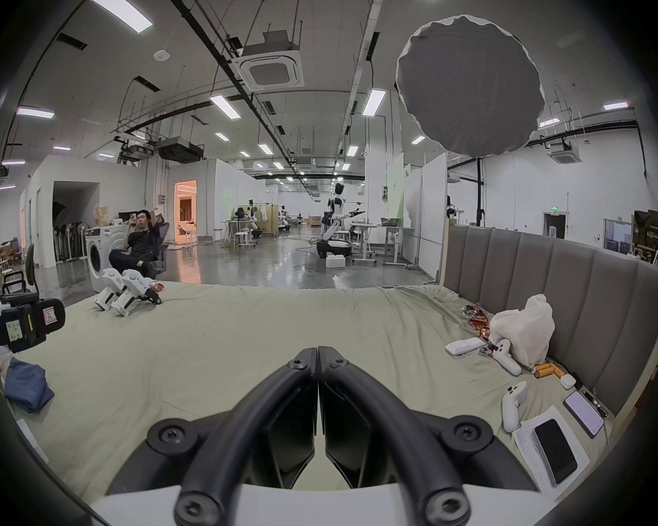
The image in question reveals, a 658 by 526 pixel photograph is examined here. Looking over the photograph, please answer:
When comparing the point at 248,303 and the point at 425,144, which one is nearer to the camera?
the point at 248,303

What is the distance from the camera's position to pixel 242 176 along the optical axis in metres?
6.593

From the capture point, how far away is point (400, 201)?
3.633 m

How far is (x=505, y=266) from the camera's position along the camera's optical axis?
598 mm

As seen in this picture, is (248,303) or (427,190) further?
(427,190)

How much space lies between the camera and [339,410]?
73 millimetres

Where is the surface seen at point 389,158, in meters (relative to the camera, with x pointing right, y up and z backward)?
(1.780, 3.035, -5.425)

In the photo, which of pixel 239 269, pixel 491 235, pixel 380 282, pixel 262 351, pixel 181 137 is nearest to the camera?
pixel 262 351

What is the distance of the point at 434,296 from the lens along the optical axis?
88.7 cm

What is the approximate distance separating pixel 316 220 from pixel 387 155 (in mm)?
3080

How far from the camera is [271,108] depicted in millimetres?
5338

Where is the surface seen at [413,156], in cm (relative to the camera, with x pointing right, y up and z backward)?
(285.1, 353.0, -598.6)

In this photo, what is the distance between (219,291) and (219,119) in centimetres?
704.4

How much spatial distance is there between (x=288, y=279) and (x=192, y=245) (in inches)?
177.69

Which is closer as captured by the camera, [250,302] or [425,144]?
[250,302]

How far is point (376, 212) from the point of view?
5.509m

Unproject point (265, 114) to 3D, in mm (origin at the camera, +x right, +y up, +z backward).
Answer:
(-1938, 4631, -5182)

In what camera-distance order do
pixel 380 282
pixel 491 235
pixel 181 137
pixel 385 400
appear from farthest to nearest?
pixel 181 137
pixel 380 282
pixel 491 235
pixel 385 400

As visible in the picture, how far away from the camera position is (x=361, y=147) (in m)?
6.301

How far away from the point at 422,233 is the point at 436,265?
30.21 inches

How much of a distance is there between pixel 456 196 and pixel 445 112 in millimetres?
8059

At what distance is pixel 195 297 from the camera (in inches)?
32.35

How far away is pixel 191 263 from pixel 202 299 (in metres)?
3.658
